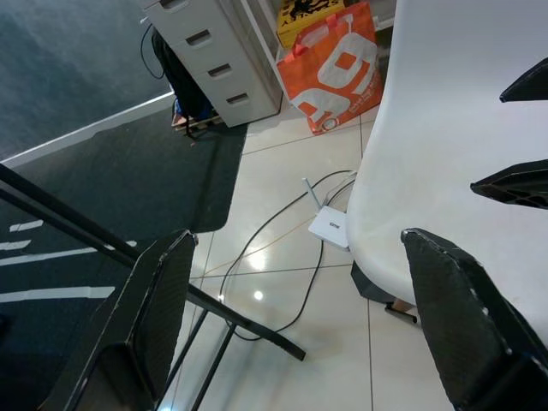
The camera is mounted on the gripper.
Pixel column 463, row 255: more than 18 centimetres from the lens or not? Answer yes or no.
no
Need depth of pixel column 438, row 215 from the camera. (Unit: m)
0.557
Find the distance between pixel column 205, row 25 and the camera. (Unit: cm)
112.3
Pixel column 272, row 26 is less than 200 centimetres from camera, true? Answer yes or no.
yes
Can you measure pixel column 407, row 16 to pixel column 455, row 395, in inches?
24.8
